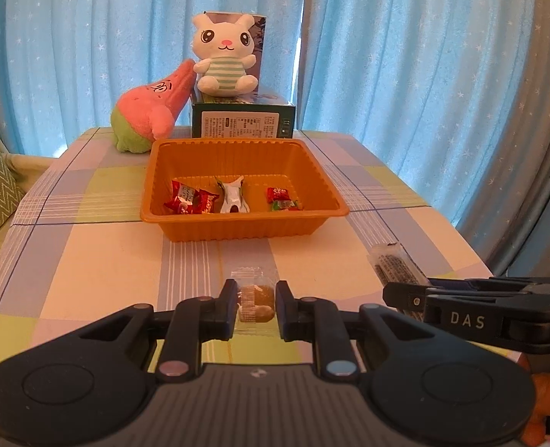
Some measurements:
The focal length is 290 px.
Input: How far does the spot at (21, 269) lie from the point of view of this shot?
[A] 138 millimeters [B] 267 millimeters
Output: B
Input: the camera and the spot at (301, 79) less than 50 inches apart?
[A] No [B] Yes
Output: B
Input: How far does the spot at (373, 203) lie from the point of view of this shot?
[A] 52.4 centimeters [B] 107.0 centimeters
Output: A
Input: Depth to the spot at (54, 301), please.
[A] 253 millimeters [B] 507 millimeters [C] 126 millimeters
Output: A
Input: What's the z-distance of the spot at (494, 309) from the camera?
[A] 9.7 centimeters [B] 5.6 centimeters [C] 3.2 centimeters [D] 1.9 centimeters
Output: A
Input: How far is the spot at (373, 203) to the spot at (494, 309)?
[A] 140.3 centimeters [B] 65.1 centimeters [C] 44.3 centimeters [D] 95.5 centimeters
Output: C
